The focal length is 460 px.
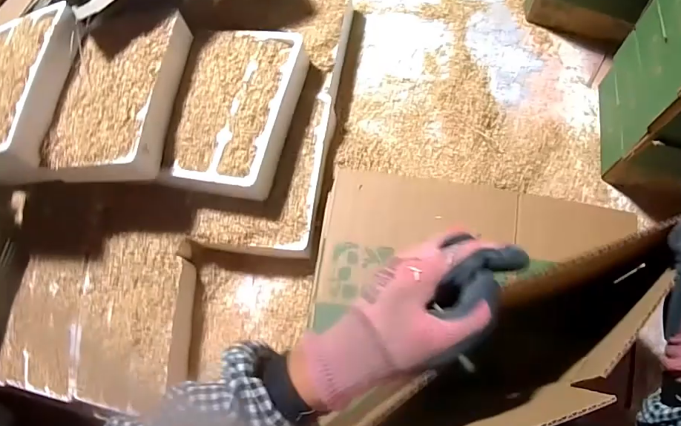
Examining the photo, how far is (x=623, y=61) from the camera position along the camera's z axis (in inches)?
22.47

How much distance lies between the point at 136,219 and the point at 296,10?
42.0cm

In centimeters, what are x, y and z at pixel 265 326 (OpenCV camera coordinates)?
(-11.1, 16.2, 64.0)

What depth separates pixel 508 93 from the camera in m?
0.706

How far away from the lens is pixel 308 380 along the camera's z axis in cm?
27.6

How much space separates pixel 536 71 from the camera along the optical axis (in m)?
0.714

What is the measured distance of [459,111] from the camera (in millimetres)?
688

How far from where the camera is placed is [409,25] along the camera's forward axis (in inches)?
30.23

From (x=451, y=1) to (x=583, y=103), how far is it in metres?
0.307

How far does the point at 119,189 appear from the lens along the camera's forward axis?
0.651 metres

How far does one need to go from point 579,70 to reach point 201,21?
0.672 meters

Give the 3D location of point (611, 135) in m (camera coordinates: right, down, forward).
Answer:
(0.418, -0.132, 0.617)

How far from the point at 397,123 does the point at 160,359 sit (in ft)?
1.634

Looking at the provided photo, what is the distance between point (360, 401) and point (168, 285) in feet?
1.378

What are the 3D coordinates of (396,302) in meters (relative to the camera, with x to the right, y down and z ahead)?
(0.034, 0.054, 0.271)

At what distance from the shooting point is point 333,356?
0.919 ft

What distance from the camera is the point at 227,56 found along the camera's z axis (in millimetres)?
620
